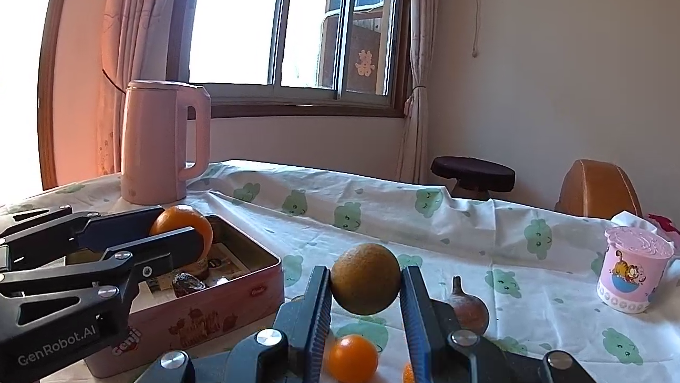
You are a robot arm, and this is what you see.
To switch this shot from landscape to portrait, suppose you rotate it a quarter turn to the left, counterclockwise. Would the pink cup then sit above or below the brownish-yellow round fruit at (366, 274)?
Above.
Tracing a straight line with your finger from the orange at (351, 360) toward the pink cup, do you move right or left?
Right.
